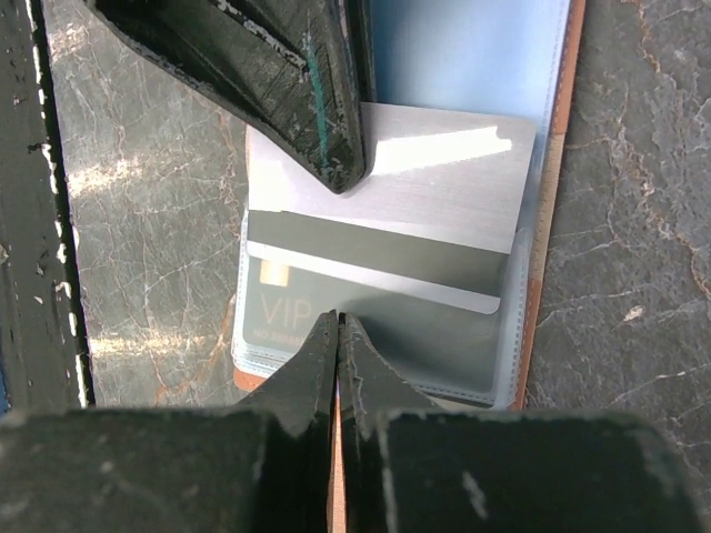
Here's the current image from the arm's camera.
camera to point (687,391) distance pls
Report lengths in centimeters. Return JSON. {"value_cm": 13.6}
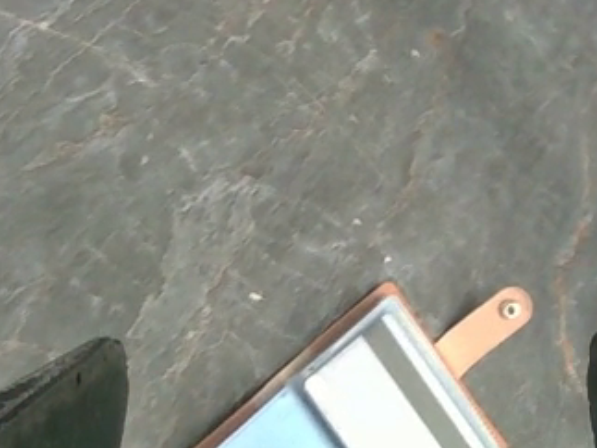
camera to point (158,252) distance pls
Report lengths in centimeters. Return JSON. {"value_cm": 33.6}
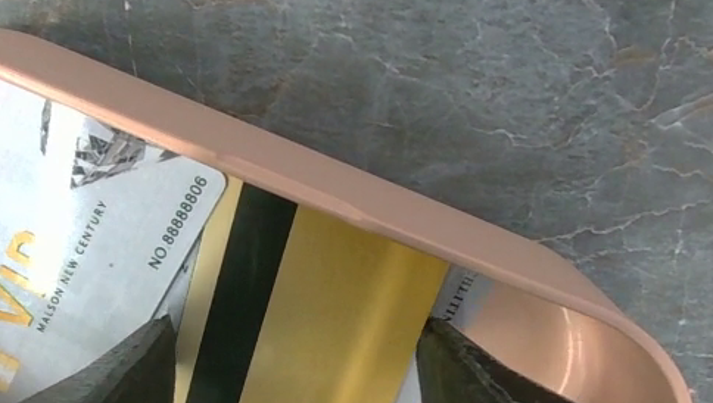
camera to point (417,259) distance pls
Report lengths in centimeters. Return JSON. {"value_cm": 14.4}
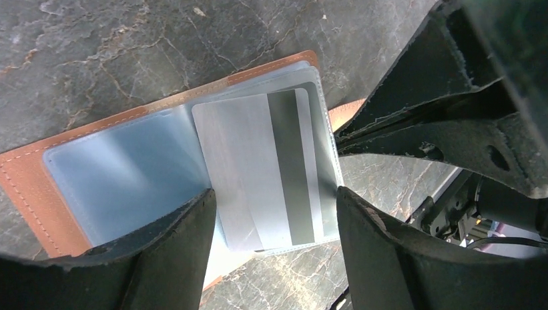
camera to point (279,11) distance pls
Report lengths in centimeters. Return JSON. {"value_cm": 16.1}
